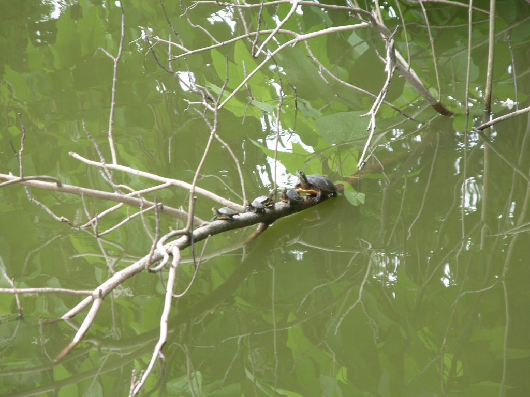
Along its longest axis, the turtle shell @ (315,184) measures 0.14 m.
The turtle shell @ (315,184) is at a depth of 2.98 m.
